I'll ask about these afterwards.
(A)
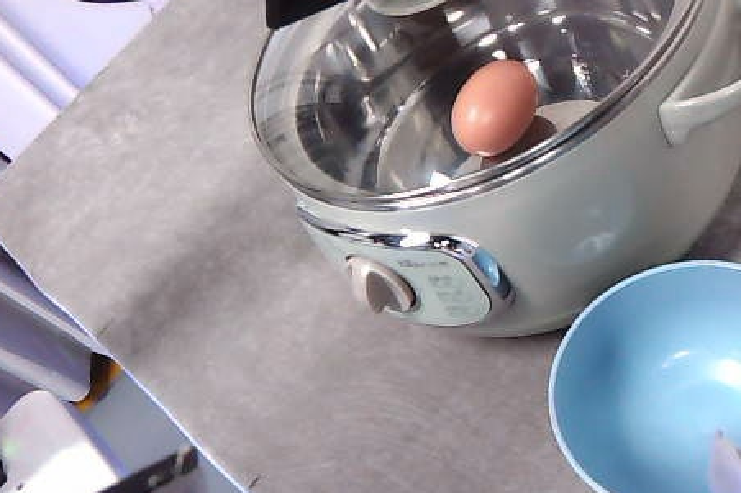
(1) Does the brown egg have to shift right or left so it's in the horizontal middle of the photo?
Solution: Left
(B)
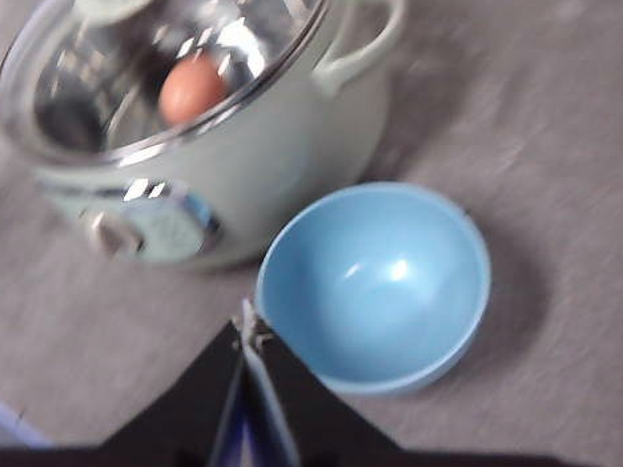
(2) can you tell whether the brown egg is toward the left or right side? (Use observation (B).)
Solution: Left
